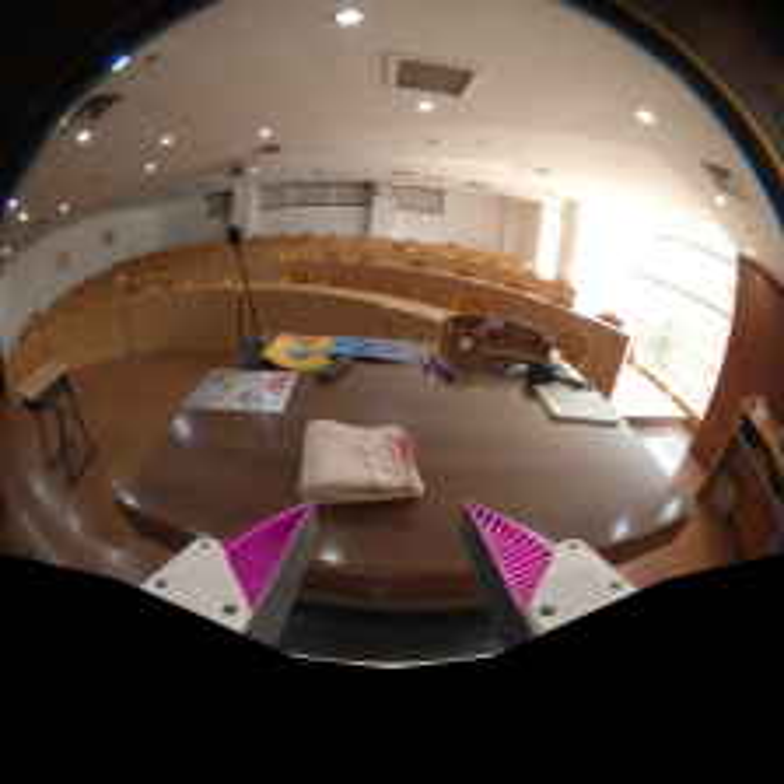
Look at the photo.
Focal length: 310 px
Teleop here, how wide is the pale towel so I can set the jaws?
181 mm
